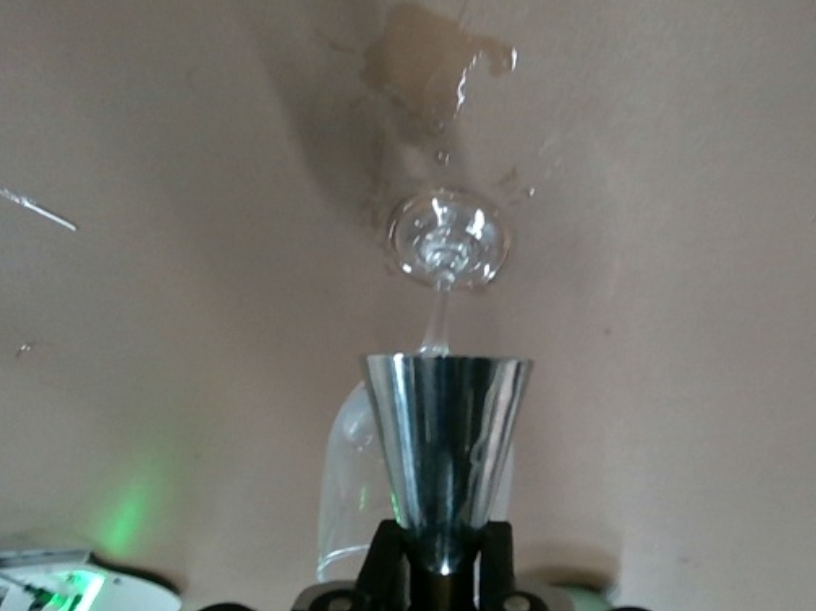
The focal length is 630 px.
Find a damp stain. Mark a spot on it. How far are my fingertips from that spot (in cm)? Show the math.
Where the fingertips would meet: at (443, 583), depth ≈ 16.4 cm
Damp stain: at (429, 62), depth ≈ 28.2 cm
Forward = object depth − fingertip depth = 28.2 − 16.4 = 11.8 cm
Right of the fingertips ≈ -1.4 cm
Down from the fingertips ≈ -18.9 cm
Distance = √(forward² + right² + down²) = √(11.8² + (-1.4)² + (-18.9)²) = 22.3 cm
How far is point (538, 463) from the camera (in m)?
0.525
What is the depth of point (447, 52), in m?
0.278
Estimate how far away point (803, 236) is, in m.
0.340
